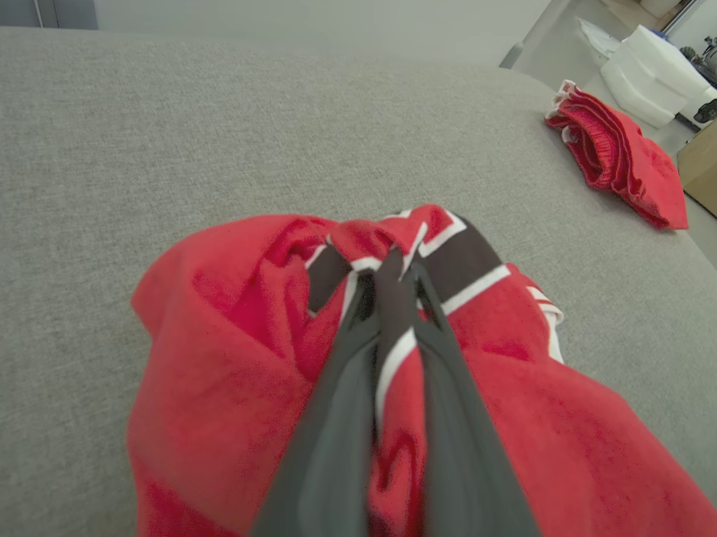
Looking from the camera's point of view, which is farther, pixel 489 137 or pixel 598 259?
pixel 489 137

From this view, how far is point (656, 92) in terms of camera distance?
5.180 feet

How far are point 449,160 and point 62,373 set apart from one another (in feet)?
0.855

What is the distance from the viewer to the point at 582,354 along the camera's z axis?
0.762 feet

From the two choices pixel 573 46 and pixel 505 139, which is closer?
pixel 505 139

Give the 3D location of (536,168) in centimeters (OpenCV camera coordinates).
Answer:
(16.6, -9.3, 33.1)

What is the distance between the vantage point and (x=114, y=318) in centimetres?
14.8

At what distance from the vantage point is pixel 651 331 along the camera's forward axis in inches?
10.92

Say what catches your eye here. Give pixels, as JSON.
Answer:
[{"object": "garment", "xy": [223, 360]}]

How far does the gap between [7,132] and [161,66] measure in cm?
9.6

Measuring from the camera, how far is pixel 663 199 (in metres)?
0.363

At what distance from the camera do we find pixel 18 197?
0.160 meters

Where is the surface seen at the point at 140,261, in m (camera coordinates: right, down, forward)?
(-0.092, -0.003, 0.163)

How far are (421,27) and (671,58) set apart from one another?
1.547 m

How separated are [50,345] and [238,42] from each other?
9.80 inches

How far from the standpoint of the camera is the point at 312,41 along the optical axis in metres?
0.652

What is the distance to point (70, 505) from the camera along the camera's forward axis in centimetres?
11.8

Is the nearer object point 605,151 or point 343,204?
point 343,204
